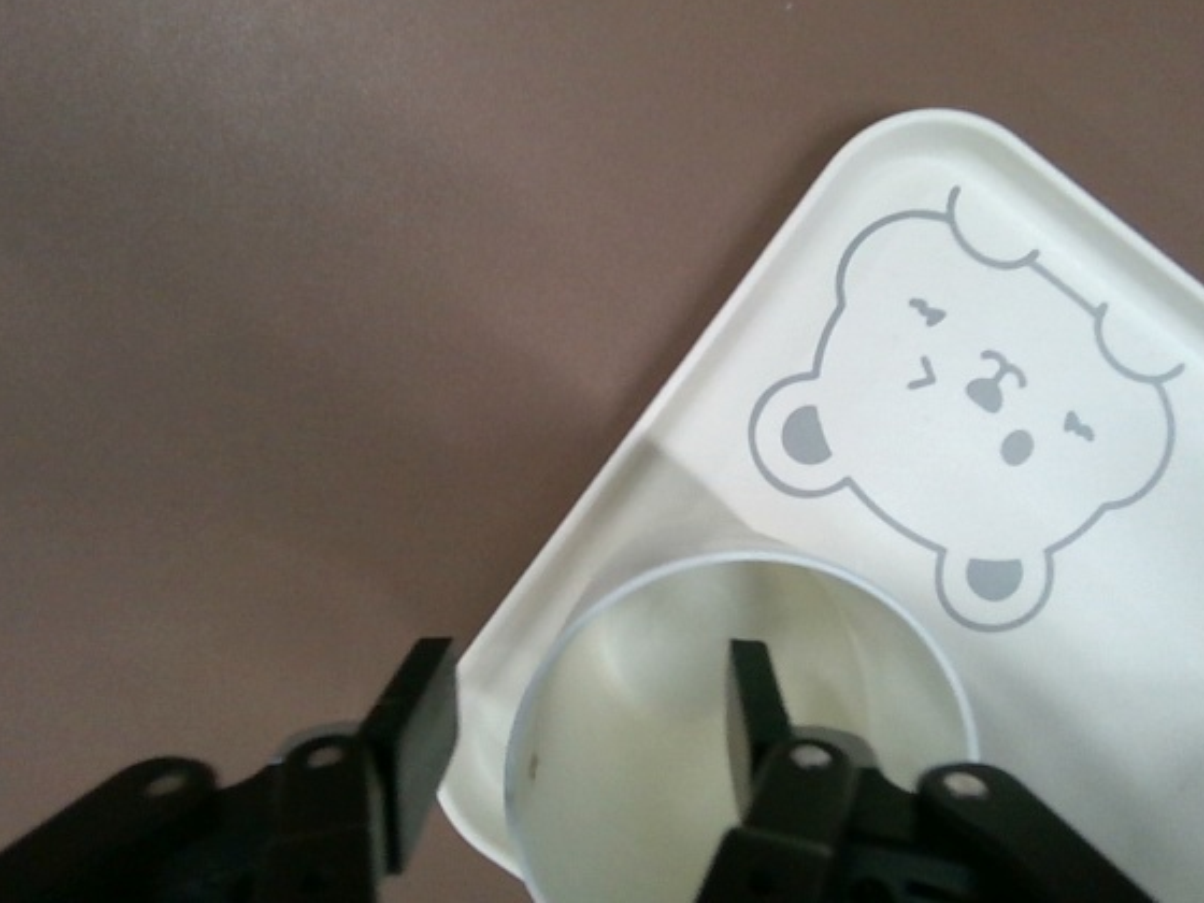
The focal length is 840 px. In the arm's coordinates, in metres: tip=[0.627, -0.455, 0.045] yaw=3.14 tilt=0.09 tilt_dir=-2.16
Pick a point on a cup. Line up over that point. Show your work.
Cup: pixel (618, 757)
Spot straight below the gripper: (591, 644)
Error right in the image ≈ 0.006 m
Error up in the image ≈ -0.022 m
Image right, in the arm's axes = (cos(yaw), sin(yaw)) = (cos(3.14), sin(3.14)) = (-1.000, 0.002)
Image up, in the arm's axes = (-sin(yaw), cos(yaw)) = (-0.002, -1.000)
Move = error right × image right + error up × image up = 0.006 × (-1.000, 0.002) + (-0.022) × (-0.002, -1.000) = (-0.006, 0.022) m
New position = tip + move = (0.627, -0.455) + (-0.006, 0.022) = (0.621, -0.433) m
Distance to move = √((-0.006)² + 0.022²) = 0.023 m
Already lined up (within 0.02 m)? 0.023 ≥ 0.02, so no
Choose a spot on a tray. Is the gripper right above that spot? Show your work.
Tray: pixel (962, 392)
Spot straight below the gripper: (591, 644)
Error right in the image ≈ 0.098 m
Error up in the image ≈ 0.060 m
Image right, in the arm's axes = (cos(yaw), sin(yaw)) = (cos(3.14), sin(3.14)) = (-1.000, 0.002)
Image up, in the arm's axes = (-sin(yaw), cos(yaw)) = (-0.002, -1.000)
Move = error right × image right + error up × image up = 0.098 × (-1.000, 0.002) + 0.060 × (-0.002, -1.000) = (-0.098, -0.060) m
New position = tip + move = (0.627, -0.455) + (-0.098, -0.060) = (0.529, -0.515) m
Distance to move = √((-0.098)² + (-0.060)²) = 0.115 m
Lined up (within 0.02 m)? 0.115 ≥ 0.02, so no
